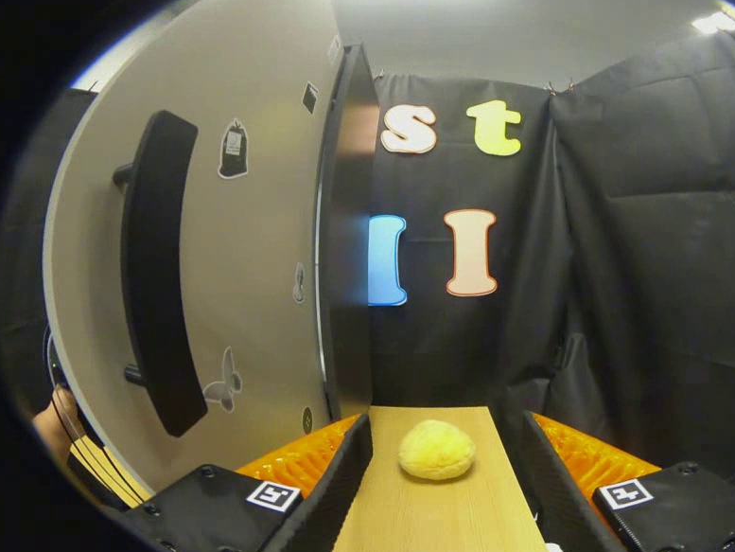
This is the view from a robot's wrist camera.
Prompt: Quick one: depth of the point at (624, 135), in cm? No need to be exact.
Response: 48 cm.

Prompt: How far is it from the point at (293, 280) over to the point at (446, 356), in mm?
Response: 700 mm.

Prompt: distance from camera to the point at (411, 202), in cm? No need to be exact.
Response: 89 cm.

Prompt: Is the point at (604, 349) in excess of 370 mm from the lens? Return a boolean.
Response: True

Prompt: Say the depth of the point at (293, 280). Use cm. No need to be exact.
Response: 33 cm.

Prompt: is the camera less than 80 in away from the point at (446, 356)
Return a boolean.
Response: True

